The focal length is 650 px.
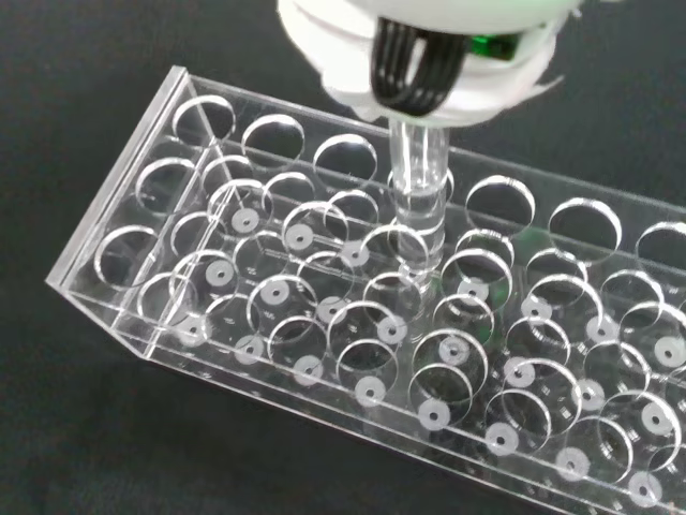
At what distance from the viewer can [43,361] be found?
0.250m

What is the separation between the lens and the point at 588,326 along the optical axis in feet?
0.787

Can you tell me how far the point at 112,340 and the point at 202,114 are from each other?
9.6 centimetres

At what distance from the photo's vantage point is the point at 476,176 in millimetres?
194

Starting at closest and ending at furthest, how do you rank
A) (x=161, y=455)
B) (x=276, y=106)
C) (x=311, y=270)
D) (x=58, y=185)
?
(x=276, y=106) → (x=161, y=455) → (x=311, y=270) → (x=58, y=185)

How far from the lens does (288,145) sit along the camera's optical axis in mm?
258

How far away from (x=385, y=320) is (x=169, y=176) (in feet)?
0.307

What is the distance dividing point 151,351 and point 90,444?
1.50 inches

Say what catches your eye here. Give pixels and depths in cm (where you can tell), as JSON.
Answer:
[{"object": "black cloth", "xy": [64, 450], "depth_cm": 23.5}, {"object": "clear rack", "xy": [353, 323]}, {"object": "test tube", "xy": [418, 216]}]

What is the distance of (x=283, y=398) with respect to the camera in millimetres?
239

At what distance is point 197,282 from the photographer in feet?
0.838

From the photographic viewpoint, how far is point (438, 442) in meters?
0.228

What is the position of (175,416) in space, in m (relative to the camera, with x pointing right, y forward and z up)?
(-0.062, 0.238, -0.057)

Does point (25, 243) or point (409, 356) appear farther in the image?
point (25, 243)

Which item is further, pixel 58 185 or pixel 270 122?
pixel 58 185

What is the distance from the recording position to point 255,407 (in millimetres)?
238

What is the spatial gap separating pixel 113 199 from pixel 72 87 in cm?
13.8

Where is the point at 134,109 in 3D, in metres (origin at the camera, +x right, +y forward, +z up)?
(-0.095, 0.297, 0.067)
